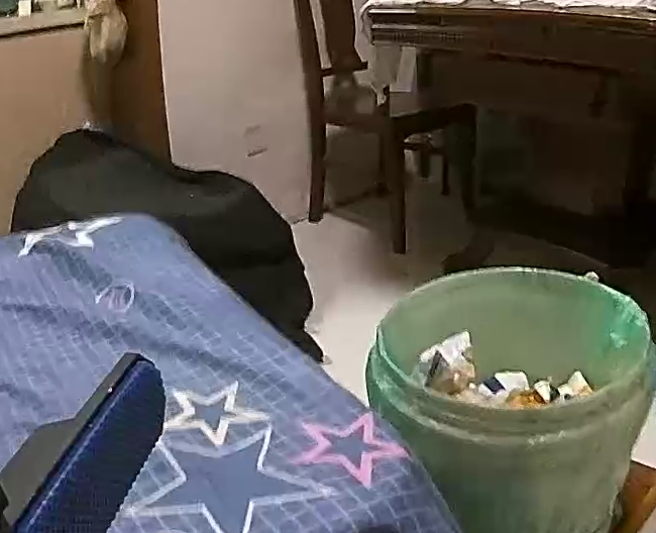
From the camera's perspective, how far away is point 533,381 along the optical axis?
0.629 m

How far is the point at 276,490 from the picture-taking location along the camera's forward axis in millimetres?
343

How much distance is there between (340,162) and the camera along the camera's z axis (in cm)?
219.7

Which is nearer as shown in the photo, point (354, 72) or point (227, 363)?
point (227, 363)

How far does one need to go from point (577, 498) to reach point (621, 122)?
0.795 m

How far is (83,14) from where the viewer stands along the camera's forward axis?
168.9cm

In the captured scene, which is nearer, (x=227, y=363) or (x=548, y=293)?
(x=227, y=363)

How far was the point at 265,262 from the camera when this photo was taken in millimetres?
1600

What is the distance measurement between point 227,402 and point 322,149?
5.609ft

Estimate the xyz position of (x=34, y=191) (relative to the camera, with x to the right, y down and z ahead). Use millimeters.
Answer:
(-804, -179, 1551)

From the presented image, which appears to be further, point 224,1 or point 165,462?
point 224,1

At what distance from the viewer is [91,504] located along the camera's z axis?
0.090 m

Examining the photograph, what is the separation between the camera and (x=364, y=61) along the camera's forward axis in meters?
2.070

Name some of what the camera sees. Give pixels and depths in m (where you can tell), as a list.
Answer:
- green bin (507, 462): 0.422 m
- blue star-print cloth (1, 446)

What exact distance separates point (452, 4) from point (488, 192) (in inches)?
41.00

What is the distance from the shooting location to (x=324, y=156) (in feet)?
6.815

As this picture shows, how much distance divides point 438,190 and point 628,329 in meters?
1.858

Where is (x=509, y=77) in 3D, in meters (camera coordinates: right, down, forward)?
(0.355, -0.372, 1.147)
